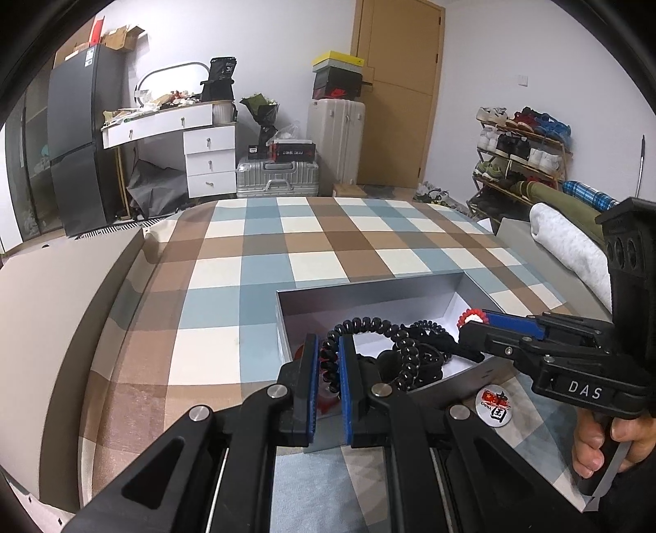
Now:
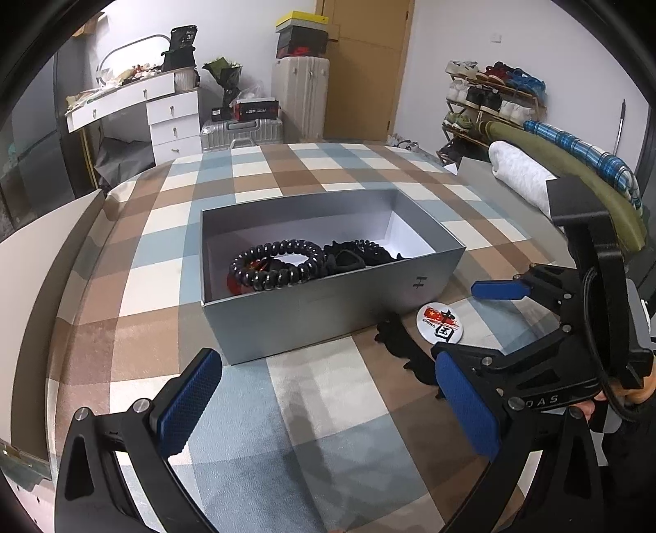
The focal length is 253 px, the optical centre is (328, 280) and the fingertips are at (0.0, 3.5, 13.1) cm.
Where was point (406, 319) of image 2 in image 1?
[466, 403]
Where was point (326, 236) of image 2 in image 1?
[392, 317]
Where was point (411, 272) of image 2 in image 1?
[483, 369]
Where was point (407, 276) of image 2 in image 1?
[479, 372]
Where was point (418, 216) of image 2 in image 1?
[482, 301]
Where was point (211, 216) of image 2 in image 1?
[288, 297]
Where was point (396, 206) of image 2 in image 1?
[459, 288]
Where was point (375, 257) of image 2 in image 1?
[439, 341]
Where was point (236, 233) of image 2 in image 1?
[310, 314]
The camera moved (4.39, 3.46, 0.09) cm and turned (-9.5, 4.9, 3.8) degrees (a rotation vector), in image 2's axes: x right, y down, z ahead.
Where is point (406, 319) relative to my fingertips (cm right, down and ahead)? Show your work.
Same point in image 1: (466, 403)
Lens distortion: too large to triangulate
Depth by eye ≈ 19.9 cm
Right of the camera ≈ 6.4 cm
Down from the camera ≈ 3.2 cm
From the fingertips = (right, down, depth) - fingertips = (6.4, 3.2, 19.9) - (0.0, 3.5, 13.1) = (6.4, -0.3, 6.8) cm
Would the fingertips close on that exact spot? no
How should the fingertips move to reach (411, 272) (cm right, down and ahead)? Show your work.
Same point in image 1: (483, 369)
Lens distortion: too large to triangulate
Depth by eye ≈ 16.1 cm
Right of the camera ≈ 5.5 cm
Down from the camera ≈ -0.5 cm
From the fingertips = (right, down, depth) - fingertips = (5.5, -0.5, 16.1) - (0.0, 3.5, 13.1) = (5.5, -4.0, 3.0) cm
Would the fingertips close on that exact spot? no
